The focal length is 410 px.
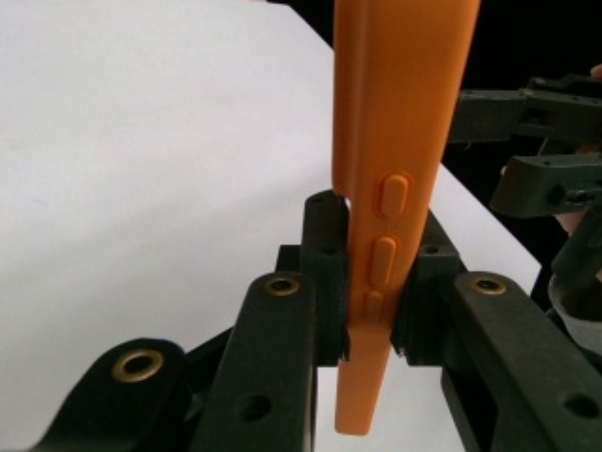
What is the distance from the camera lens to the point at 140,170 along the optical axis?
0.296 metres

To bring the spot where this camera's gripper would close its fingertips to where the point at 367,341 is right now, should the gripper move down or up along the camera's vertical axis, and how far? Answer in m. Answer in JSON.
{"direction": "down", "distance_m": 0.026}

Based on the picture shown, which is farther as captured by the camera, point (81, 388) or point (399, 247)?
point (399, 247)

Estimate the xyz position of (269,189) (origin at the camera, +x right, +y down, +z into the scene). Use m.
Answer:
(-0.025, -0.031, 0.347)

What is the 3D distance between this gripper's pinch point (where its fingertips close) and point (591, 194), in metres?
0.095

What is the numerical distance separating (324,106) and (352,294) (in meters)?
0.407

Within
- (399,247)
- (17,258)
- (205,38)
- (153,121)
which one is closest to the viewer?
(399,247)

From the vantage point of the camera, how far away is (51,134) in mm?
278

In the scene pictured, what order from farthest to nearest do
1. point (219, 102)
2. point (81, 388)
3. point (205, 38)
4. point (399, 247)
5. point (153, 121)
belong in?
point (205, 38)
point (219, 102)
point (153, 121)
point (399, 247)
point (81, 388)

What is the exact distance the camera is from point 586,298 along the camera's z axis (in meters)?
0.273

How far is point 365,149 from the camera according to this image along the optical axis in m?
0.065

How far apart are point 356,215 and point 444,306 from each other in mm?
27

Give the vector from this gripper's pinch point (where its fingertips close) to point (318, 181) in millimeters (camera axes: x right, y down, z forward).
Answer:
(-2, -44, 275)

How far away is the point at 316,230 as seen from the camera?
9.3 centimetres

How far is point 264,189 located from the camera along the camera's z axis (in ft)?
1.129

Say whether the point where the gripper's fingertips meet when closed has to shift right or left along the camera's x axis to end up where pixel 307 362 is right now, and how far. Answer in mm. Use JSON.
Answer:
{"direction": "left", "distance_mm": 19}

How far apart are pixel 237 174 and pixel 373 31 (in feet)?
0.962

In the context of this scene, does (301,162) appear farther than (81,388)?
Yes

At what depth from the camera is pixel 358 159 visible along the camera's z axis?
0.068m

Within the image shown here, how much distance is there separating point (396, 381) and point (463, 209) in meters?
0.271

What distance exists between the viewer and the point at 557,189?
0.142 metres

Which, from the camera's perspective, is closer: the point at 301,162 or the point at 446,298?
the point at 446,298

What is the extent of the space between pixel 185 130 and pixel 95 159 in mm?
77

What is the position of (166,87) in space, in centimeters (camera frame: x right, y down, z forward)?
(-11.3, -11.7, 35.6)

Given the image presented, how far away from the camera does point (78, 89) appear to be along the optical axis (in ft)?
1.018

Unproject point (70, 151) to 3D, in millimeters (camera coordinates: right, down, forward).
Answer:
(-149, -48, 278)

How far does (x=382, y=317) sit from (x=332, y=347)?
0.55 inches
